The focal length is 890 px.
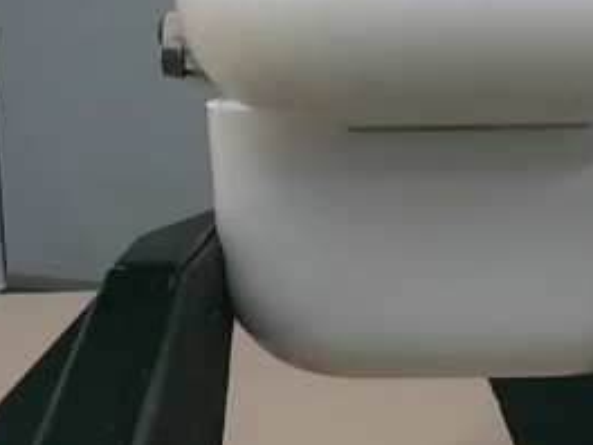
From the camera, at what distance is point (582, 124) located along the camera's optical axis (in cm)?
8.1

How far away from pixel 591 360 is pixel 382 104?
0.04 metres

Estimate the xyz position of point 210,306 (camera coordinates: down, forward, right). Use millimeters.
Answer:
(8, 90, -8)

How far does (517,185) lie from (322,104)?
0.02 meters

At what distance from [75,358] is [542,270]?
4.5cm

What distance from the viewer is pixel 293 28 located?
70mm

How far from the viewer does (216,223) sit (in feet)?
0.31

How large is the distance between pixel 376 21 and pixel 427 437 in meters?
0.46

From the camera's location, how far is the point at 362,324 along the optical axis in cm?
9.1

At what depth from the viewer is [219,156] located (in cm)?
9.1

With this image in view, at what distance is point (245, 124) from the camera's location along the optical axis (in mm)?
87

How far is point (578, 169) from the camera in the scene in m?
0.08

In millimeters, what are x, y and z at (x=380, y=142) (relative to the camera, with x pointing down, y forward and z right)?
(-8, 86, 8)

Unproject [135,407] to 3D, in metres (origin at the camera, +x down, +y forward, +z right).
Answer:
(0.013, 0.066, -0.012)

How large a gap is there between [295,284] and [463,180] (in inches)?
0.79

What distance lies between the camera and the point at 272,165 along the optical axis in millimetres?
88

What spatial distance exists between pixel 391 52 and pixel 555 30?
0.01m

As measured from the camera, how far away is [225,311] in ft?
0.32
